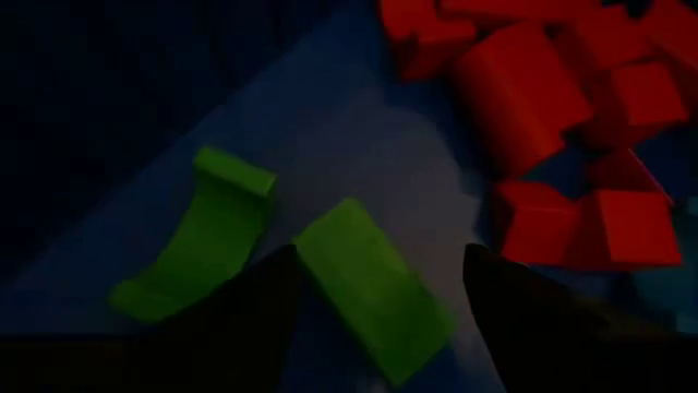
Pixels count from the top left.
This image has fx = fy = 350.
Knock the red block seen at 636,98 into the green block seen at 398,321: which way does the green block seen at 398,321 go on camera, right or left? left
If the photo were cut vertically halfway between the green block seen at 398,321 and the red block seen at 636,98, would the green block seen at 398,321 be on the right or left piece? left
